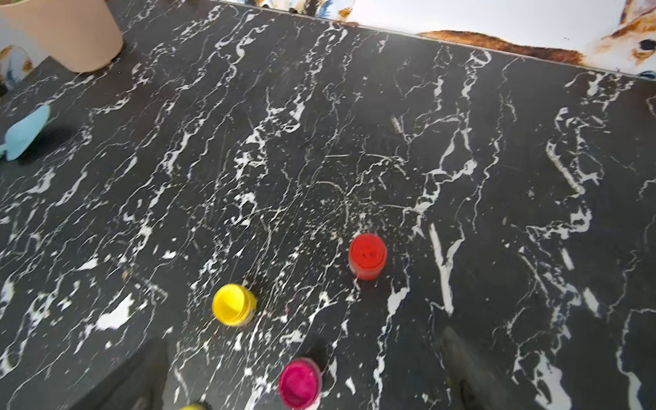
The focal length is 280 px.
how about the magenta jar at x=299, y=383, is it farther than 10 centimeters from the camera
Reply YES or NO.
YES
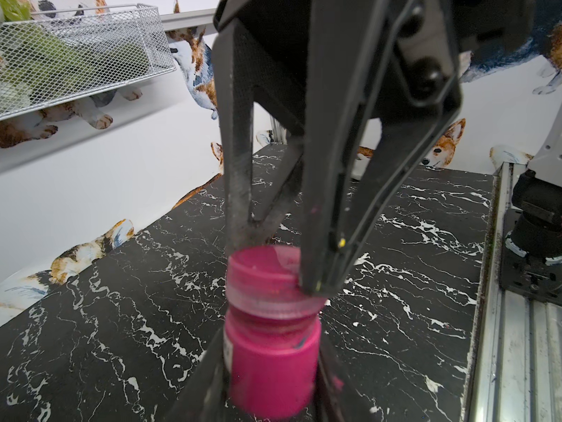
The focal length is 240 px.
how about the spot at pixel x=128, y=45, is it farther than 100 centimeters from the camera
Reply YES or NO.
NO
